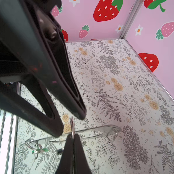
what's the in-plane offset to the green key seen at column 43, row 149 from the tool tip's line
A) 3.8 inches to the right / 9.5 inches down B) 3.8 inches to the left / 9.5 inches down C) 3.8 inches to the left / 9.5 inches up D) 3.8 inches to the right / 9.5 inches up
B) 3.8 inches to the left / 9.5 inches down
